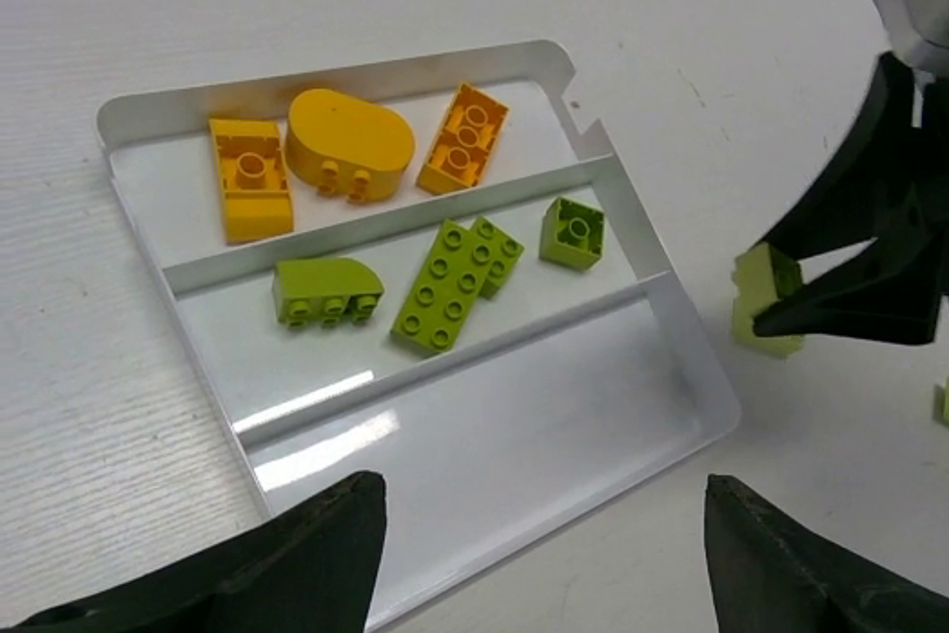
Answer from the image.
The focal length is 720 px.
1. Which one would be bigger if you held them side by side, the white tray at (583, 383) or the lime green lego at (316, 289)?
white tray
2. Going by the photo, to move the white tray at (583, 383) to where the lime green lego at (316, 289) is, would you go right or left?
left
